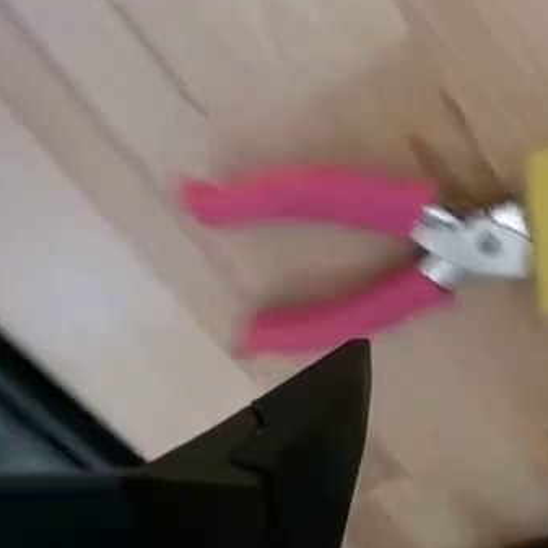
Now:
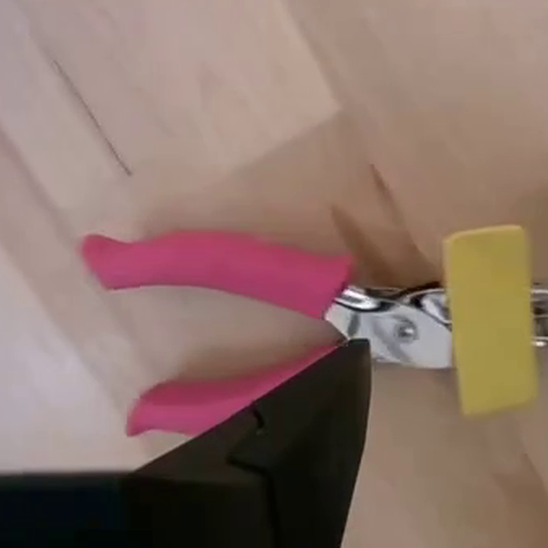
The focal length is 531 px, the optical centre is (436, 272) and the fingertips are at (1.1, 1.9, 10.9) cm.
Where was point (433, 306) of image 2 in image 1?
[514, 221]
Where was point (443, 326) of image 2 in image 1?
[522, 237]
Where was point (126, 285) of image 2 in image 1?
[223, 225]
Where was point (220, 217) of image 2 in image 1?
[299, 149]
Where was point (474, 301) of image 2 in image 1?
out of view
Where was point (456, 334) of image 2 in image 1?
[536, 244]
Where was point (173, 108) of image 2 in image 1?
[242, 41]
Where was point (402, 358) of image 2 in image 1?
[483, 268]
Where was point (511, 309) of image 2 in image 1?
out of view
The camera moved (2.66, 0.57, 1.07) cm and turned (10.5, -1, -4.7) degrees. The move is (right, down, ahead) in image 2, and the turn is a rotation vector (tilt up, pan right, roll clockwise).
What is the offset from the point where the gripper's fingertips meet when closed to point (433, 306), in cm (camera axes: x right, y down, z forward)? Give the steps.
Match in image 1: (514, 221)
Lens distortion: small
Without the rotation = (514, 221) rotated by (-10.5, 1, 4.7) degrees = (523, 325)
Disparity in x = 523 - 433 = 90 px
Pixels from centre = 523 - 436 = 87 px
Depth = (focal length * move right - pixels from centre * move ahead) / disparity = (531 * 2.66 - 87 * 1.07) / 90 = (1412.46 - 93.09) / 90 = 1319.37 / 90 = 14.7 cm
Right of the camera = (x - centre x) * depth / focal length = (433 - 436) * 14.7 / 531 = -0.1 cm
Down from the camera = (y - centre y) * depth / focal length = (306 - 272) * 14.7 / 531 = 0.9 cm
Offset = (right, down, depth) - fingertips = (-0.1, 0.9, 14.7) - (1.1, 1.9, 10.9) = (-1.2, -1.0, 3.8) cm
Would the fingertips close on that exact spot? no
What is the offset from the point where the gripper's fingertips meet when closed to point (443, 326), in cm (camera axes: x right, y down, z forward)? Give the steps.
Match in image 1: (522, 237)
Lens distortion: small
Without the rotation = (522, 237) rotated by (-10.5, 1, 4.7) degrees = (531, 342)
Disparity in x = 531 - 443 = 88 px
Pixels from centre = 531 - 436 = 95 px
Depth = (focal length * move right - pixels from centre * move ahead) / disparity = (531 * 2.66 - 95 * 1.07) / 88 = (1412.46 - 101.65) / 88 = 1310.81 / 88 = 14.9 cm
Right of the camera = (x - centre x) * depth / focal length = (443 - 436) * 14.9 / 531 = 0.2 cm
Down from the camera = (y - centre y) * depth / focal length = (326 - 272) * 14.9 / 531 = 1.5 cm
Offset = (right, down, depth) - fingertips = (0.2, 1.5, 14.9) - (1.1, 1.9, 10.9) = (-0.9, -0.4, 4.0) cm
Would the fingertips close on that exact spot? no
